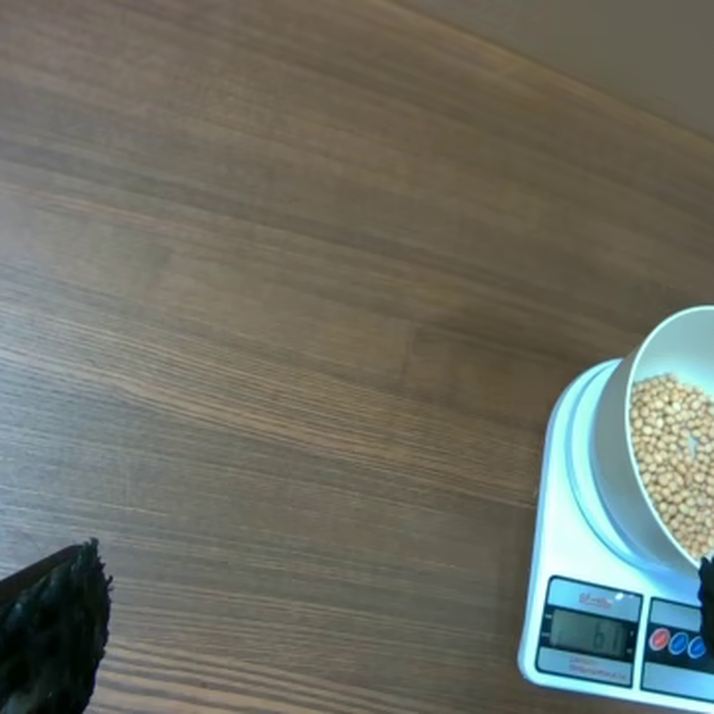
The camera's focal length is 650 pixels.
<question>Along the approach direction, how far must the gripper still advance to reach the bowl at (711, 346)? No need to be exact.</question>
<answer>About 12 inches along the axis.</answer>
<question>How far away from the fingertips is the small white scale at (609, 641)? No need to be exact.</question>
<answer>I estimate 13 inches.</answer>
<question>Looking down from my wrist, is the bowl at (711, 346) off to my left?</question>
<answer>No.</answer>
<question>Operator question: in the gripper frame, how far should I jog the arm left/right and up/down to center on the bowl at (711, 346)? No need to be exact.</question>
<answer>Move 7 inches right and 4 inches down.</answer>
